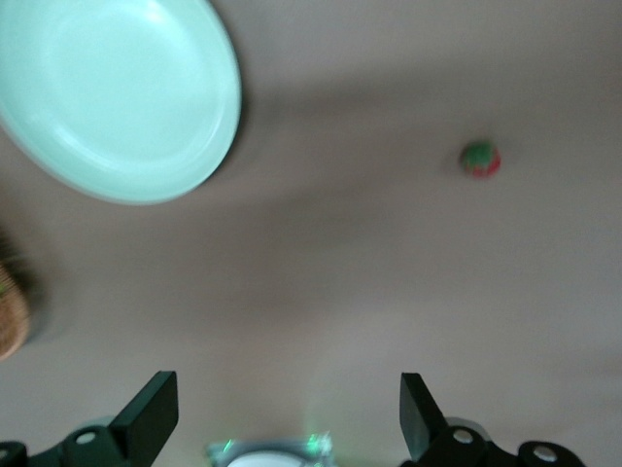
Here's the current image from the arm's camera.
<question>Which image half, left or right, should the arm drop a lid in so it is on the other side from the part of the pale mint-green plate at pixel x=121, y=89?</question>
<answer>right</answer>
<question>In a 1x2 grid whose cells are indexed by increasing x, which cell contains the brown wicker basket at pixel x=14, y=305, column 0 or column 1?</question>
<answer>column 0</answer>
